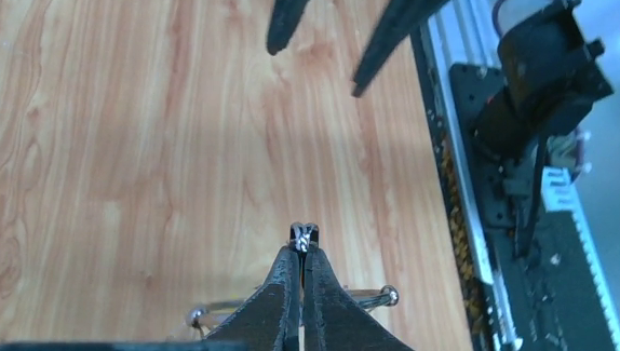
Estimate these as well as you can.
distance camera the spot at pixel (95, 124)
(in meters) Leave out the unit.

0.407

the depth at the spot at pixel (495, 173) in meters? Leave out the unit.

0.464

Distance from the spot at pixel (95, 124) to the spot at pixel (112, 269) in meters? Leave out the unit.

0.134

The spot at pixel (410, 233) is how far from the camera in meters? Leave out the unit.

0.420

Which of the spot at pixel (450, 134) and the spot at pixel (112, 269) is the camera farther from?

spot at pixel (450, 134)

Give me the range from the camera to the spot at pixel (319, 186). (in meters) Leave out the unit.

0.424

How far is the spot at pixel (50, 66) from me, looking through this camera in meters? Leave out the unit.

0.427

